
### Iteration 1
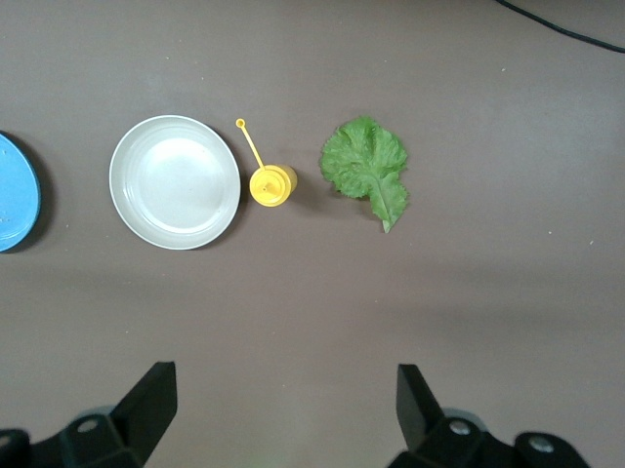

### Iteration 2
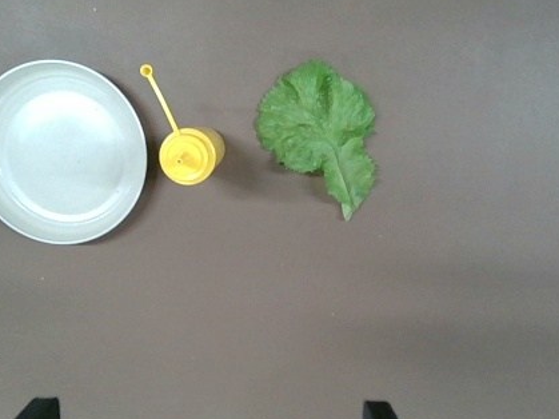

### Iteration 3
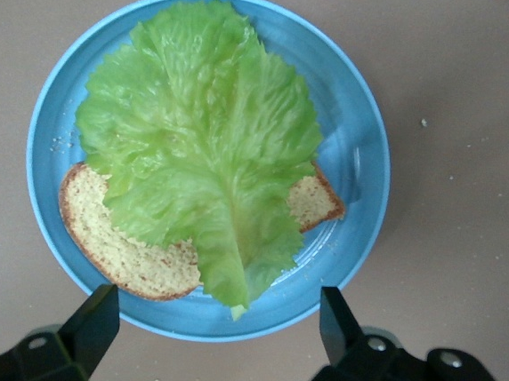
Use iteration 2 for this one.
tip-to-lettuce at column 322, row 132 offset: right: 9.1 cm / up: 11.2 cm / forward: 40.2 cm
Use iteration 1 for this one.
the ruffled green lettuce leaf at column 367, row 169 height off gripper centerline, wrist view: up: 11.1 cm
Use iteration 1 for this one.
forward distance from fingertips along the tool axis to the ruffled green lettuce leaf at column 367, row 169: 40.1 cm
